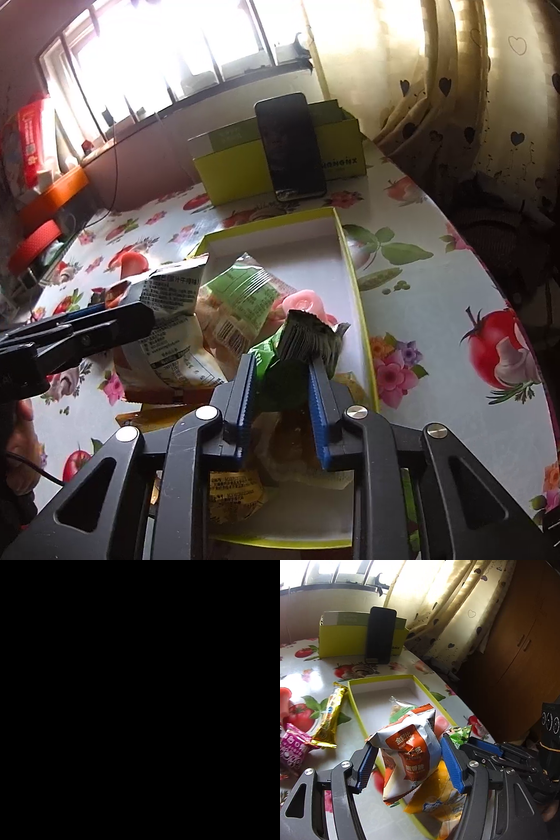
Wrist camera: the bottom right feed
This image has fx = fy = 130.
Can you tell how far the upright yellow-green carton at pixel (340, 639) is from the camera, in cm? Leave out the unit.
27.4
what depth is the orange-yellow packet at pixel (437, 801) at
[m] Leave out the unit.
0.107
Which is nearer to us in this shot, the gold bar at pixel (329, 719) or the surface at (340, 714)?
gold bar at pixel (329, 719)
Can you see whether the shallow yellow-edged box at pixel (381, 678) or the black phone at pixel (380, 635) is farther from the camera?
black phone
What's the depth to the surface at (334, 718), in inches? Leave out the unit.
6.5
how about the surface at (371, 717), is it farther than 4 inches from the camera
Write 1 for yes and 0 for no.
1
